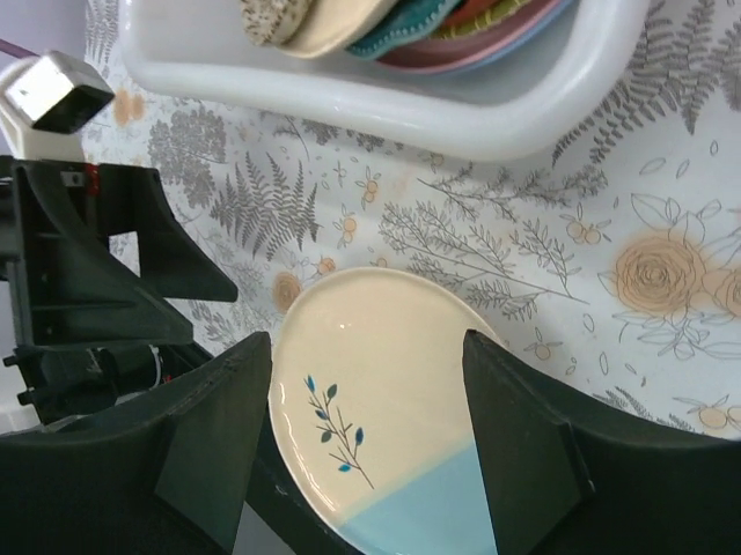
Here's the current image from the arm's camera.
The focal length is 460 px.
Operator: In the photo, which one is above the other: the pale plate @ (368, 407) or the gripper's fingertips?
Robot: the gripper's fingertips
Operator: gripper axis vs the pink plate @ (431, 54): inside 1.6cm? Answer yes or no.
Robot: no
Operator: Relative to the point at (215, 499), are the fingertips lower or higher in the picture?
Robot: higher
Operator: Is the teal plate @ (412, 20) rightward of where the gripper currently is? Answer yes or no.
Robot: yes
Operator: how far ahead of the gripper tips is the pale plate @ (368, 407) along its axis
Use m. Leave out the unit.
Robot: 0.052
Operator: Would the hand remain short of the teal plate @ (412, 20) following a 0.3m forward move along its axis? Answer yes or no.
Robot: no
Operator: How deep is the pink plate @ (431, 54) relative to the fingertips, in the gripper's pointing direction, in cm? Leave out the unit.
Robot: 18.8
